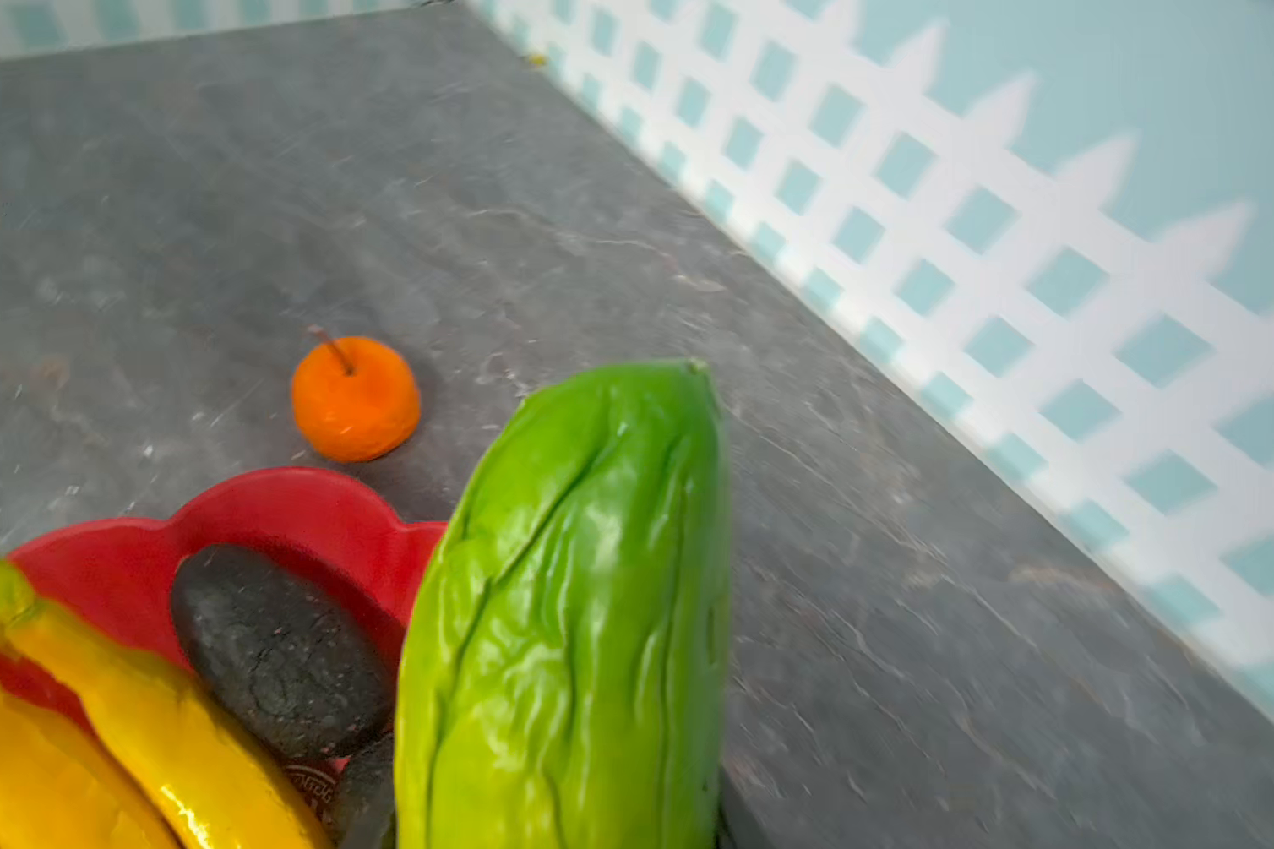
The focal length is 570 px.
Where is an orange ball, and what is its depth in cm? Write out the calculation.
Position in the image: (358, 406)
Edges: (293, 405), (417, 391)
Apparent size = √((417 − 293)² + (405 − 391)²) = 125 px
True size ≈ 6.0 cm
Distance from the camera = focal length × true size ÷ apparent size = 570 × 6.0 ÷ 125 = 27.4 cm
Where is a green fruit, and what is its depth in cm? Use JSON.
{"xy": [566, 639], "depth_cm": 7.3}
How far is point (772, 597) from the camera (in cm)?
30.4
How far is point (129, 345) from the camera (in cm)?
31.6
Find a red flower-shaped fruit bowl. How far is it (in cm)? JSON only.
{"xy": [313, 519], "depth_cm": 24.2}
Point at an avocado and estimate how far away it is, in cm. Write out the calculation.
Position in the image: (279, 649)
Edges: (183, 563), (371, 739)
Apparent size = √((371 − 183)² + (739 − 563)²) = 258 px
True size ≈ 9.2 cm
Distance from the camera = focal length × true size ÷ apparent size = 570 × 9.2 ÷ 258 = 20.3 cm
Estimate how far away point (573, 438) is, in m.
0.079
